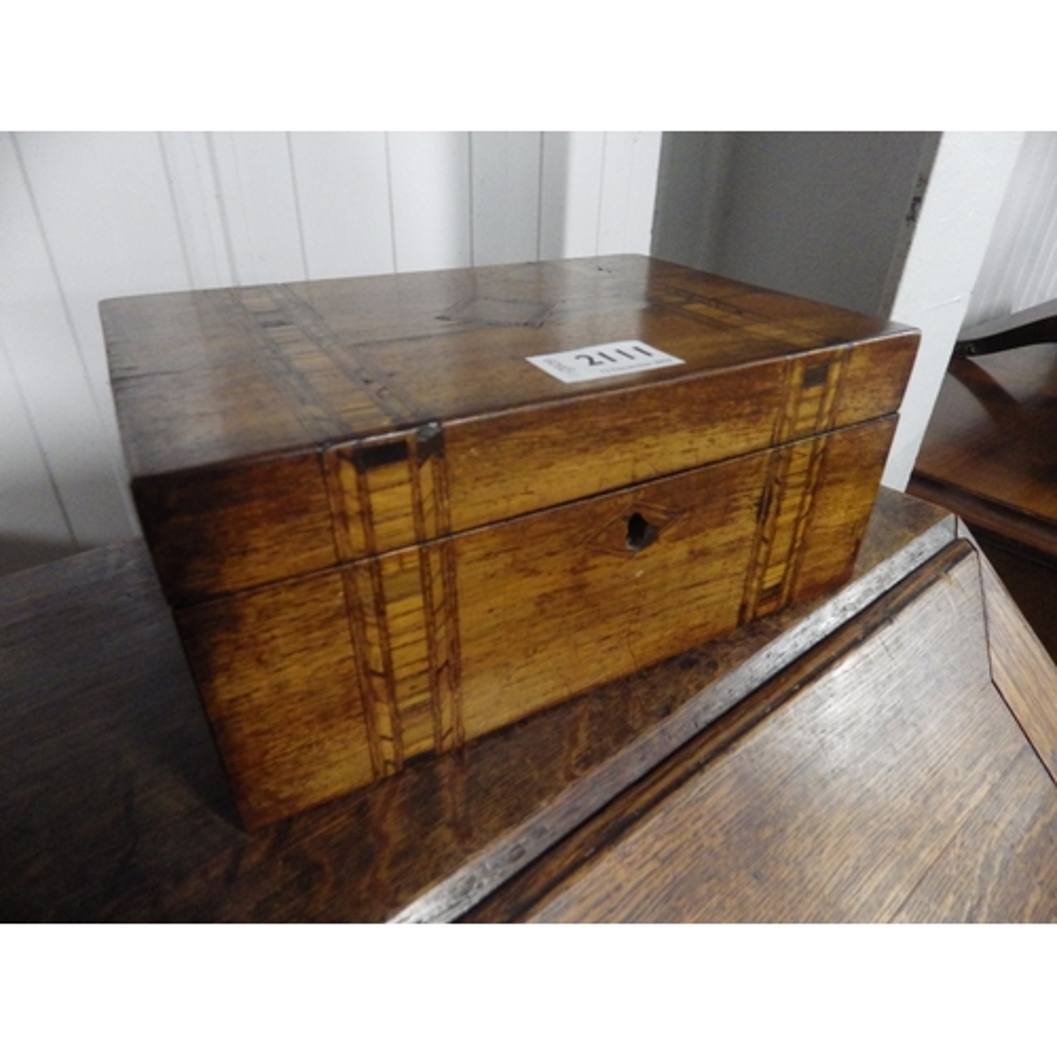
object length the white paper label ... 2.3 inches.
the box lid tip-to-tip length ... 11.1 inches.
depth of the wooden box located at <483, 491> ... 13.2 inches.
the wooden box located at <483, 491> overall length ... 10.7 inches.
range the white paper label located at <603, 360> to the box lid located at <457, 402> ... 2.7 inches.
